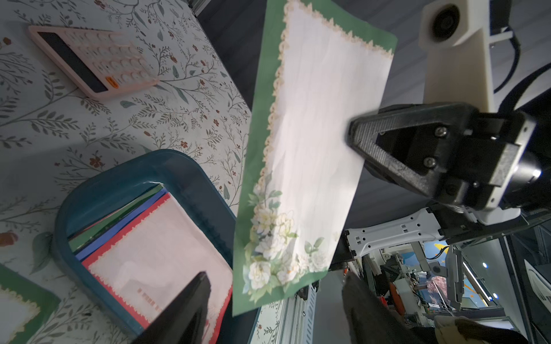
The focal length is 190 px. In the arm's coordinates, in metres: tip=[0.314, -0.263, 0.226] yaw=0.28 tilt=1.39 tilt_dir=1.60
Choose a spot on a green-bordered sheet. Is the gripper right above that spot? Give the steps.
Green-bordered sheet: at (312, 133)
Where the gripper would land: (97, 329)
Offset right in the picture ≈ -0.015 m, after correcting for the viewing angle (in raw pixels, the point is right of the landing spot)
Offset up in the picture ≈ 0.068 m
Picture right, in the arm's axes = (cos(yaw), sin(yaw)) = (cos(0.28), sin(0.28)) = (0.961, 0.276)
Picture up, in the arm's axes = (-sin(yaw), cos(yaw)) = (-0.276, 0.961)
Move = offset right × picture right + offset up × picture up = -0.015 × (0.961, 0.276) + 0.068 × (-0.276, 0.961) = (-0.033, 0.061) m
Goal = tip + move = (0.314, -0.263) + (-0.033, 0.061) = (0.281, -0.202) m
Distance to move = √((-0.033)² + 0.061²) = 0.069 m
Lined up (within 0.02 m)? 0.069 ≥ 0.02, so no
